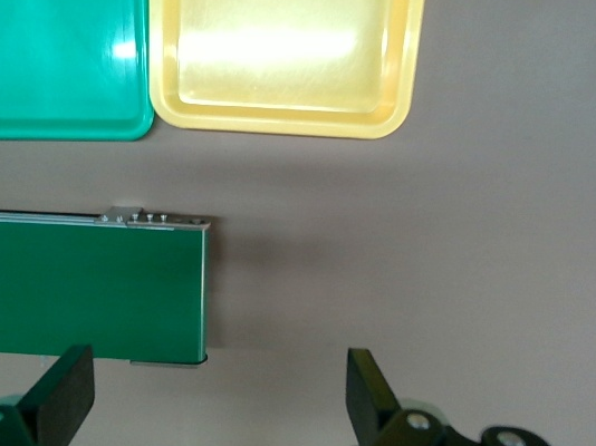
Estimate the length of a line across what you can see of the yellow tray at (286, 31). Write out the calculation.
Physical size: about 26.3 cm
Opposite edges: (151, 35), (417, 35)
Apparent size = 417 - 151 = 266 px
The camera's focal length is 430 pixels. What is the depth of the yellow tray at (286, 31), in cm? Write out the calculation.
Distance = focal length * physical size / apparent size = 430 * 26.3 / 266 = 42.5 cm
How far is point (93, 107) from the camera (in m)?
0.47
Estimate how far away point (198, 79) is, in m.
0.46
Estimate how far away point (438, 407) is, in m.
0.55
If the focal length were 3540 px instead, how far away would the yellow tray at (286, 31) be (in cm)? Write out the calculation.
Distance = focal length * physical size / apparent size = 3540 * 26.3 / 266 = 350.0 cm
